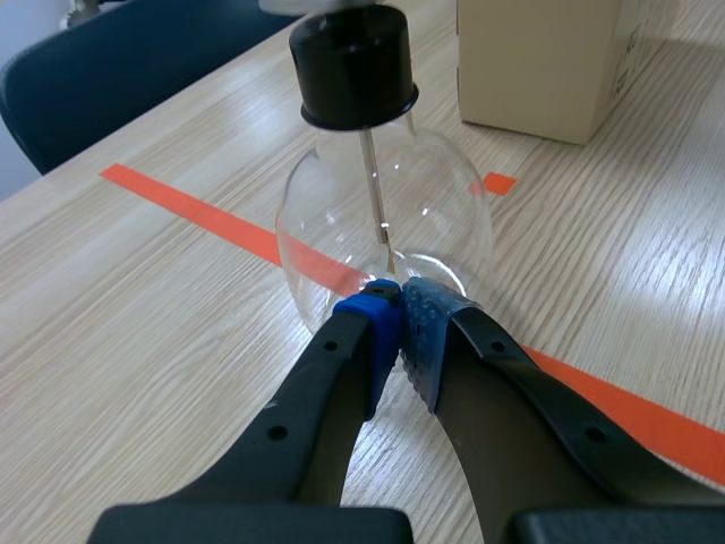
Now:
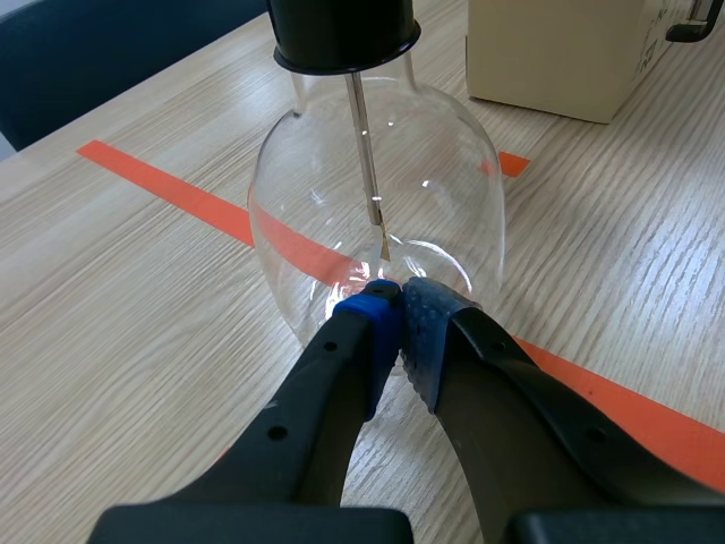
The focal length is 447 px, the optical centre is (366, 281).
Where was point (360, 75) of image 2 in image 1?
[371, 128]
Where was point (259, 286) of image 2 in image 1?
[279, 296]
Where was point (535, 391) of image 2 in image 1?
on the gripper
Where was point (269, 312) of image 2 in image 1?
[288, 319]
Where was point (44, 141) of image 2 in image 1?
[69, 164]
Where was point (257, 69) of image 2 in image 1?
[266, 93]
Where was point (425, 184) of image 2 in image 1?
[424, 212]
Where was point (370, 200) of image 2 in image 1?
[379, 225]
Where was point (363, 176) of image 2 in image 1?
[374, 207]
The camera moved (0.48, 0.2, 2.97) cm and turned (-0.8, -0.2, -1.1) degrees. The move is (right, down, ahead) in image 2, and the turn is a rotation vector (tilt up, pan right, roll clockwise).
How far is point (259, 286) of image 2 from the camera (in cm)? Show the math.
Match in image 1: (279, 296)
Lens distortion: small
Without the rotation = (279, 296) rotated by (0.8, 0.2, 1.1) degrees = (280, 288)
Disparity in x = 280 - 259 = 21 px
Pixels from centre = 280 - 366 = -86 px
Depth = (focal length × move right - pixels from centre × move ahead) / disparity = (447 × 0.48 - (-86) × 2.97) / 21 = (214.56 - (-255.42)) / 21 = 469.98 / 21 = 22.4 cm
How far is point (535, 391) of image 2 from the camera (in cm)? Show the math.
Match in image 1: it moves with the camera, so can't triangulate
Depth by eye ≈ 7.7 cm
